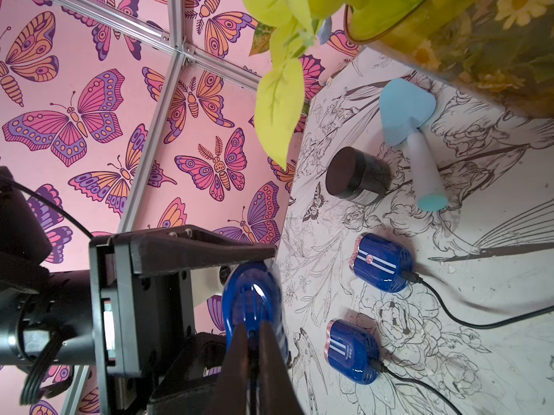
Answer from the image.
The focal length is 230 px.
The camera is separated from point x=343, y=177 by 33.9 cm.
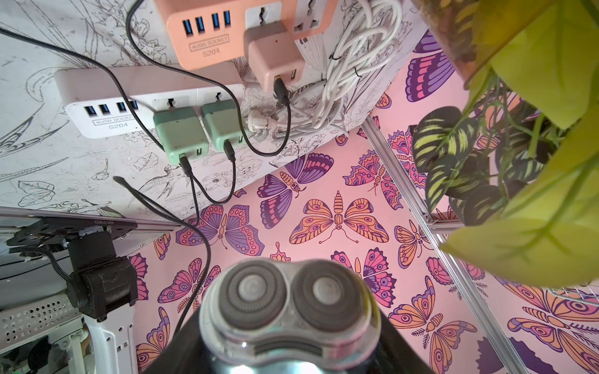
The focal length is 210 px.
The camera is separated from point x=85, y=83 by 17.1 cm.
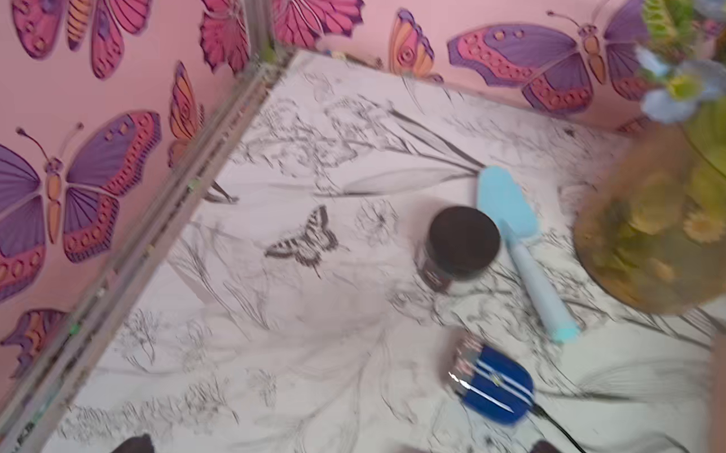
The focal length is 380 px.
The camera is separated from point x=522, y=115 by 56.8 cm.
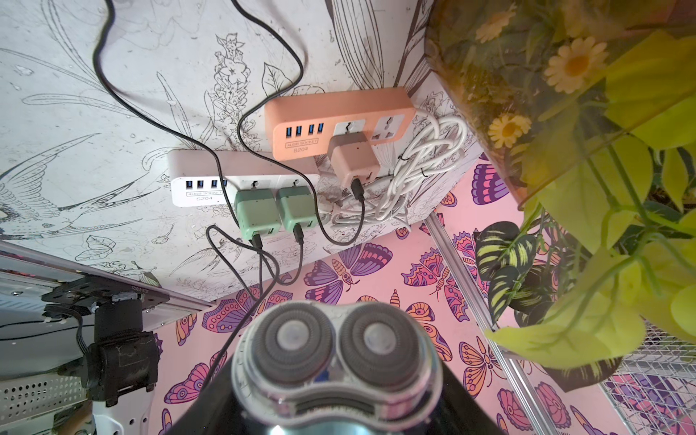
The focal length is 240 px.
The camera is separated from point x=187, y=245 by 38.7 cm.
